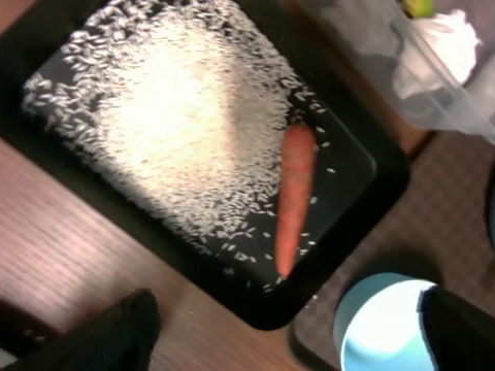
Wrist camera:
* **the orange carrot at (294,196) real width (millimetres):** 24
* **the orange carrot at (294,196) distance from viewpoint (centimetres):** 27.1
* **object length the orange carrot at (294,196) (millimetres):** 127
